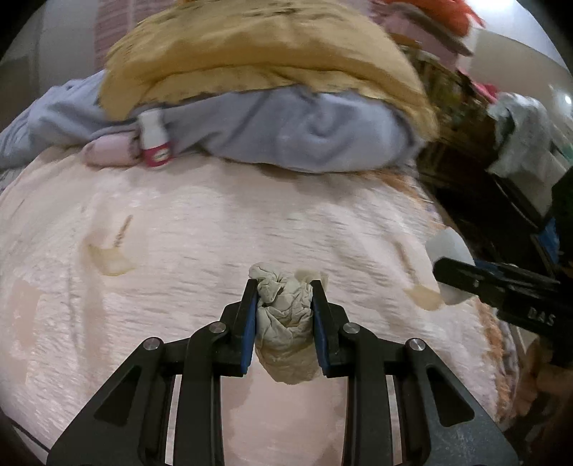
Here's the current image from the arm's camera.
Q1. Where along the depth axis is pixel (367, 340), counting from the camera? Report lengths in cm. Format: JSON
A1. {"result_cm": 6.9}

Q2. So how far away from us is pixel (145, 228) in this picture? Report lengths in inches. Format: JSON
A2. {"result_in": 10.0}

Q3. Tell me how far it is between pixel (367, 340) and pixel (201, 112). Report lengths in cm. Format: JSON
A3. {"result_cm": 35.4}

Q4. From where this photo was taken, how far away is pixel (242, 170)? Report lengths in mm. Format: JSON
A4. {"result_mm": 340}

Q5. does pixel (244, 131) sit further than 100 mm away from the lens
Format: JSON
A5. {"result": true}

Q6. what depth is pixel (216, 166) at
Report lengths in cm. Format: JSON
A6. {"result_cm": 33.6}

